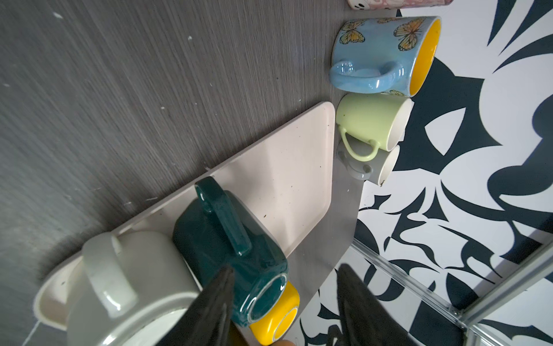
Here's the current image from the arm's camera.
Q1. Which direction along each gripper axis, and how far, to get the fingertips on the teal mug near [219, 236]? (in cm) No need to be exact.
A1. Move 6 centimetres to the left, 5 centimetres down and 7 centimetres forward.

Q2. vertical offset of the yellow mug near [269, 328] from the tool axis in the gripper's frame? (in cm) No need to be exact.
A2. Go 21 centimetres down.

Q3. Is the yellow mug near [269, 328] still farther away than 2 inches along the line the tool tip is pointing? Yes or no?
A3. yes

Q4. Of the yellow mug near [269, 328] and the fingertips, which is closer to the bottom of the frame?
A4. The yellow mug near [269, 328] is closer to the bottom edge than the fingertips.

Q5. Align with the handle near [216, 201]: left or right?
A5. Easy: left.

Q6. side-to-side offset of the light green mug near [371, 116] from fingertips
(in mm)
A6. About 144 millimetres to the right, I think.

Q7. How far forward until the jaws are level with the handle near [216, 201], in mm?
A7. 79 millimetres.

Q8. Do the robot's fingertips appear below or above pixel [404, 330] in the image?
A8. The robot's fingertips appear above pixel [404, 330] in the image.

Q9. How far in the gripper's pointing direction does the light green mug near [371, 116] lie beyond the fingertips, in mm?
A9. 246 millimetres.

